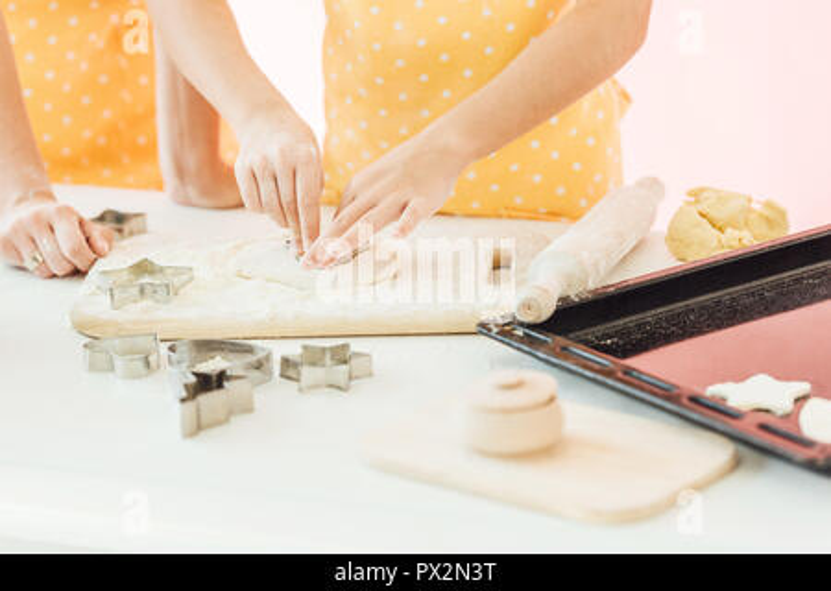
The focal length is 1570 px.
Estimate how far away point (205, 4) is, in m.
1.783
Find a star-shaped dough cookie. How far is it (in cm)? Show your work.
Position in the image: (761, 394)
Endpoints: (708, 392), (807, 394)
Span in pixels = √((807 − 708)² + (394 − 392)²) = 99 px
True span ≈ 7.7 cm
Distance from the camera = focal length × true span / span in pixels = 1570 × 7.7 / 99 = 122.1 cm
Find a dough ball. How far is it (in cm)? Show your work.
Position in the image: (722, 224)
Endpoints: (667, 231), (787, 215)
Span in pixels = √((787 − 667)² + (231 − 215)²) = 121 px
True span ≈ 12.5 cm
Distance from the camera = focal length × true span / span in pixels = 1570 × 12.5 / 121 = 162.2 cm
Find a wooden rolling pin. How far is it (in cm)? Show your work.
Position in the image: (590, 250)
Endpoints: (517, 316), (662, 183)
Span in pixels = √((662 − 517)² + (316 − 183)²) = 197 px
True span ≈ 18.4 cm
Distance from the camera = focal length × true span / span in pixels = 1570 × 18.4 / 197 = 146.6 cm
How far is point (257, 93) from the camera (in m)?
1.696
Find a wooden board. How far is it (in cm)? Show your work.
Position in the image: (298, 307)
Endpoints: (71, 313), (669, 263)
Span in pixels = √((669 − 71)² + (313 − 263)²) = 600 px
True span ≈ 55.8 cm
Distance from the camera = focal length × true span / span in pixels = 1570 × 55.8 / 600 = 146.0 cm
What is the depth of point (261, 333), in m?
1.446
